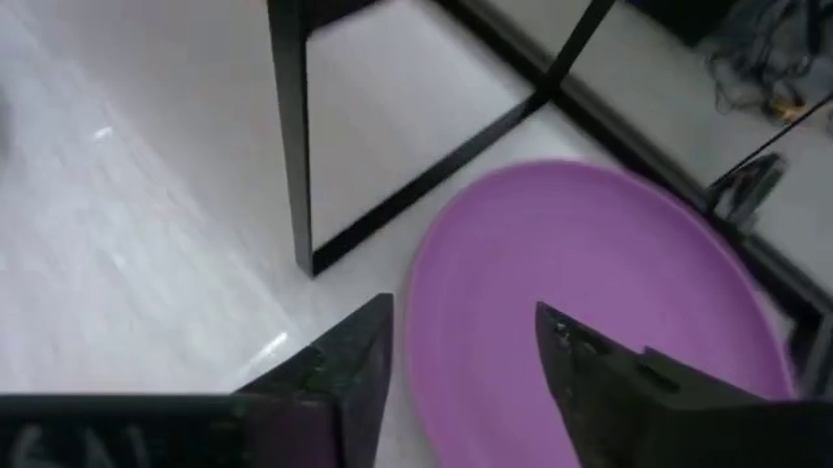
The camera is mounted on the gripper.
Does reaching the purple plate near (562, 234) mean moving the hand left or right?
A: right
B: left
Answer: A
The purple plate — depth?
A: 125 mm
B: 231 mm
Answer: B
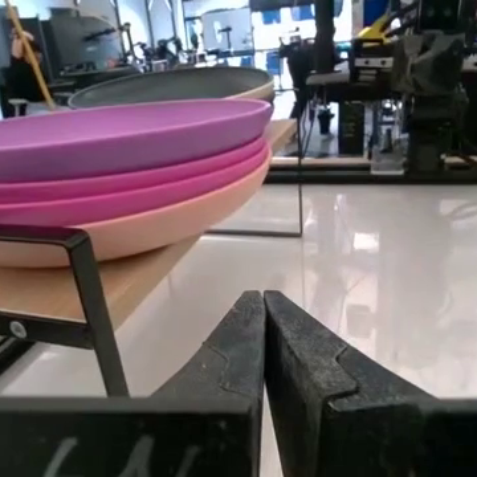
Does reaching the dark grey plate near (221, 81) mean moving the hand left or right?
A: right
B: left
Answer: B
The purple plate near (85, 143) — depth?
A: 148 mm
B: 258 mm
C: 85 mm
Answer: A
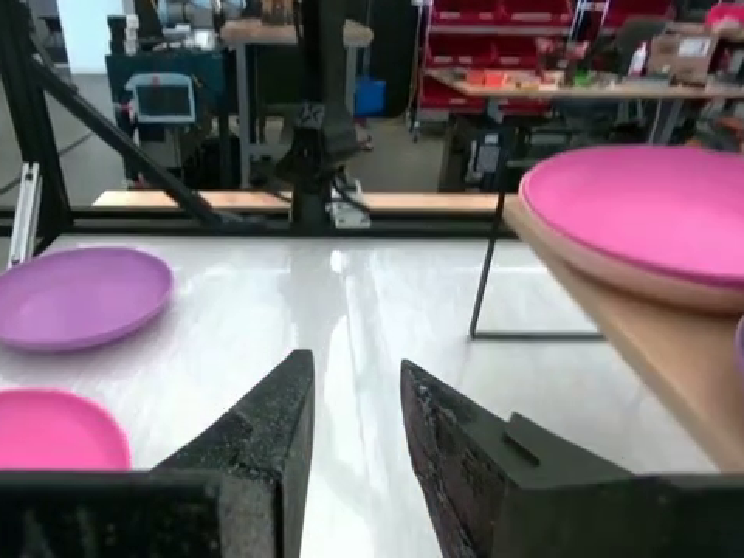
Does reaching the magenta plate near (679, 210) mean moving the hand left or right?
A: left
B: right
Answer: B
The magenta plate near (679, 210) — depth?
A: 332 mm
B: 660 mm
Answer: A
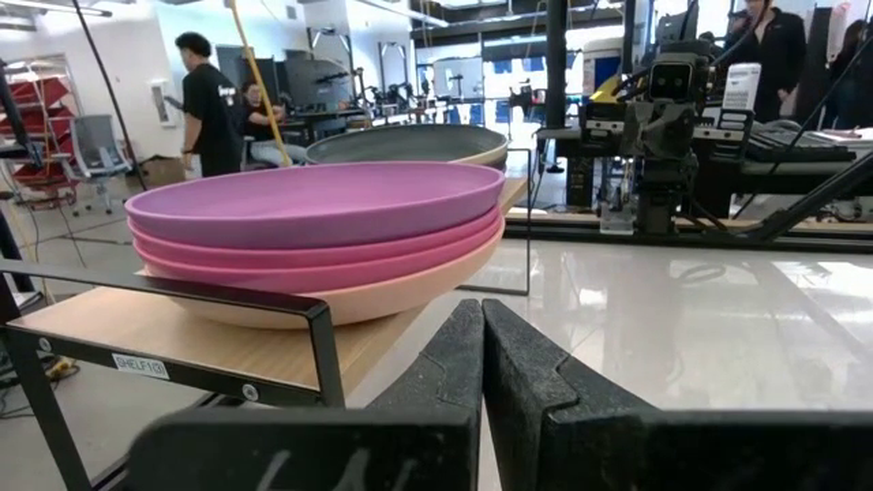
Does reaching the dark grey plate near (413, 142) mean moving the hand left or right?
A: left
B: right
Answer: A
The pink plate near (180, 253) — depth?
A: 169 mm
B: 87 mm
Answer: A
